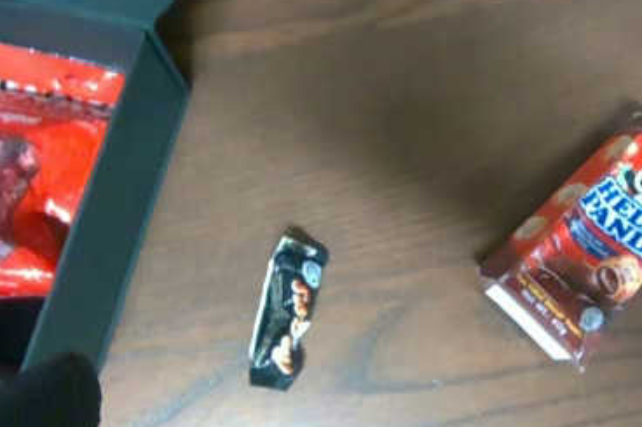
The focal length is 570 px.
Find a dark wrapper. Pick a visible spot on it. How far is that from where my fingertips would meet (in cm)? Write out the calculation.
Where the fingertips would meet: at (370, 396), depth ≈ 9.5 cm
Dark wrapper: at (293, 279), depth ≈ 31.6 cm
Ahead = object depth − fingertip depth = 31.6 − 9.5 = 22.1 cm
Right of the fingertips ≈ -4.3 cm
Down from the fingertips ≈ 1.6 cm
Total distance = √(ahead² + right² + down²) = √(22.1² + (-4.3)² + 1.6²) = 22.6 cm
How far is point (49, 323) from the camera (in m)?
0.252
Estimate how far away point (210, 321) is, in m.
0.328
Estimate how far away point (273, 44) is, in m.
0.373
